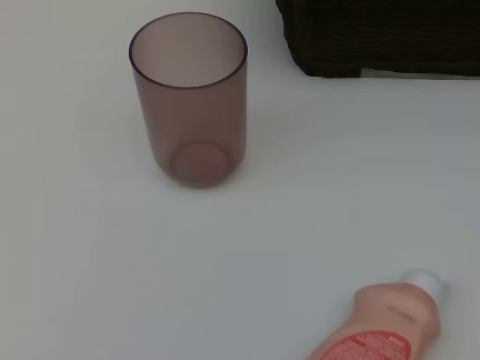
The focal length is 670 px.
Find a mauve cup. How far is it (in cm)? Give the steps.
Location: (188, 56)
Edges: (188, 12), (188, 185)
Span in pixels = 185 − 12 = 173 px
Physical span ≈ 11.1 cm
Depth = focal length × physical span / span in pixels = 670 × 11.1 / 173 = 43.0 cm
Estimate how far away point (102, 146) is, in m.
0.482
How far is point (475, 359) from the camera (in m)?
0.401
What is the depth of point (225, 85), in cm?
38.6
